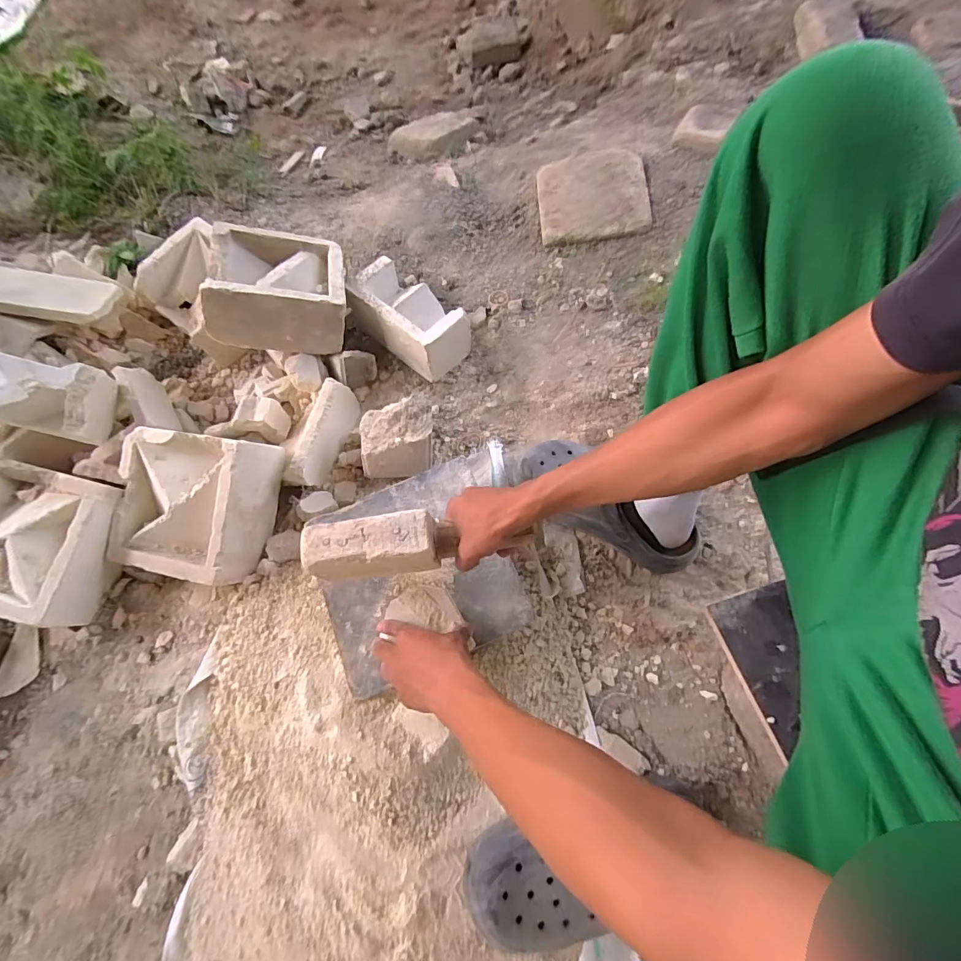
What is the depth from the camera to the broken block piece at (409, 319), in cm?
79.7
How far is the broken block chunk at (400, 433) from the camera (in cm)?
71.1
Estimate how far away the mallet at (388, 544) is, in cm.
50.8
